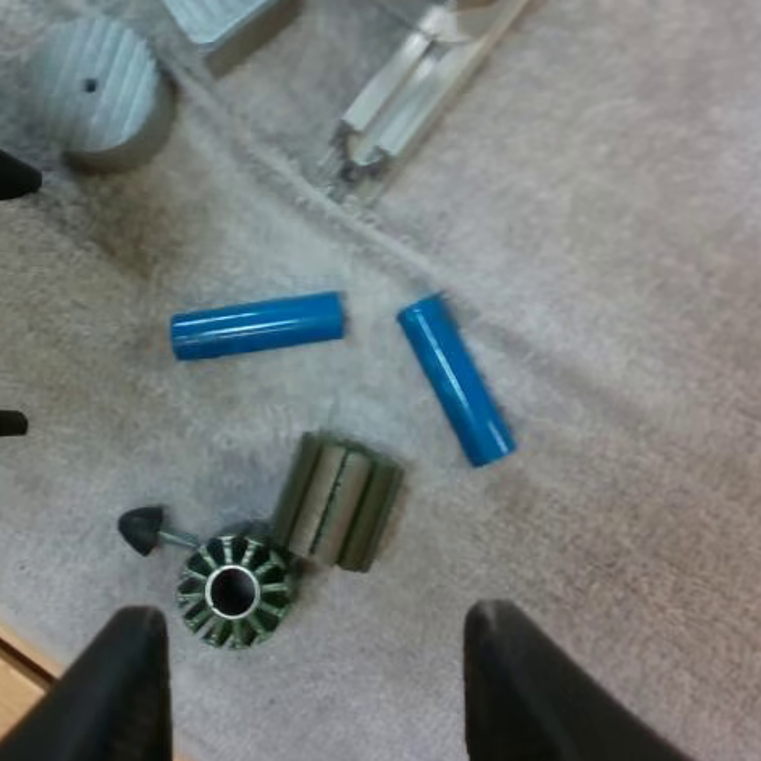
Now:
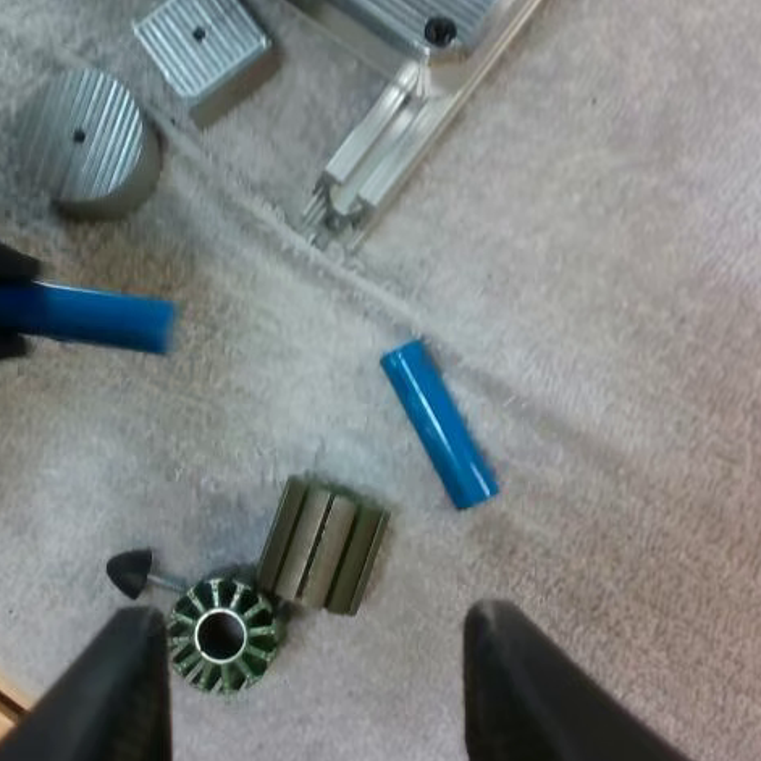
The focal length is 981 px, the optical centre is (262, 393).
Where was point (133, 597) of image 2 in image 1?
[144, 553]
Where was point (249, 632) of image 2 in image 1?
[261, 588]
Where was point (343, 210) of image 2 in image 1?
[361, 161]
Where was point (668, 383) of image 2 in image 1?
[691, 339]
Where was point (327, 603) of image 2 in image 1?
[339, 560]
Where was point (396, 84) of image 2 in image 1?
[418, 30]
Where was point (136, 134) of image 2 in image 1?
[149, 83]
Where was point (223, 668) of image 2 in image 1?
[235, 623]
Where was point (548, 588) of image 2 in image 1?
[564, 545]
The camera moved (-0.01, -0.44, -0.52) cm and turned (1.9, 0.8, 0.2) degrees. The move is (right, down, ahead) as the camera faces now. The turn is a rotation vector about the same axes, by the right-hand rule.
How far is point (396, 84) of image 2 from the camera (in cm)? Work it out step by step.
In image 1: (418, 30)
Lens distortion: small
Corrected for the turn = (418, 30) rotated by (-1.9, -0.8, -0.2) degrees = (401, 67)
Disparity in y = 67 - 84 = -17 px
Pixels from centre = 67 - 393 = -326 px
Depth = (focal length * move down - pixels from centre * move ahead) / disparity = (981 * (-0.44) - (-326) * (-0.52)) / (-17) = (-431.64 - 169.52) / (-17) = -601.16 / (-17) = 35.4 cm
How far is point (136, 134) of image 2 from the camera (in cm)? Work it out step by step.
In image 1: (149, 83)
Lens distortion: small
Corrected for the turn = (149, 83) rotated by (-1.9, -0.8, -0.2) degrees = (135, 118)
Disparity in y = 118 - 134 = -16 px
Pixels from centre = 118 - 393 = -275 px
Depth = (focal length * move down - pixels from centre * move ahead) / disparity = (981 * (-0.44) - (-275) * (-0.52)) / (-16) = (-431.64 - 143) / (-16) = -574.64 / (-16) = 35.9 cm
